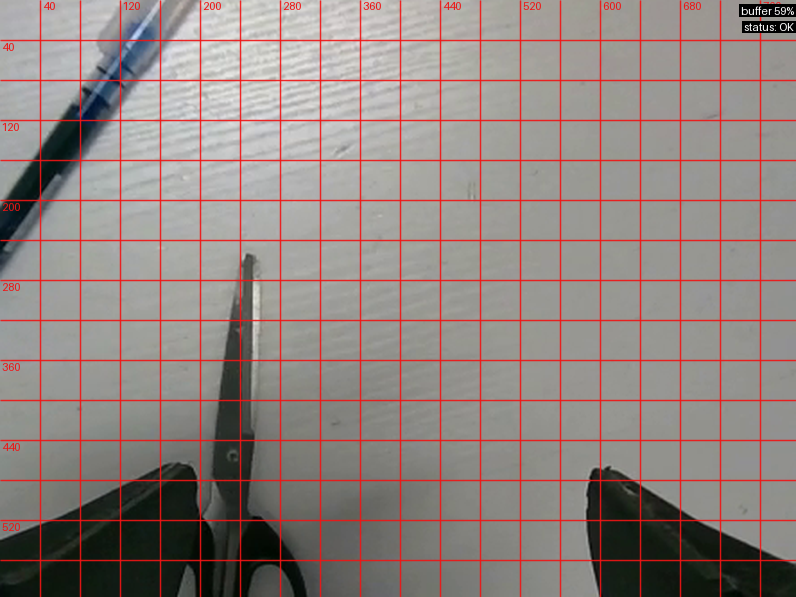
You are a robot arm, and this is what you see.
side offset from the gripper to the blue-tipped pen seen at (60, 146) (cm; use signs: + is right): -10.8
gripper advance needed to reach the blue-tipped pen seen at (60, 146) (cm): 12.1
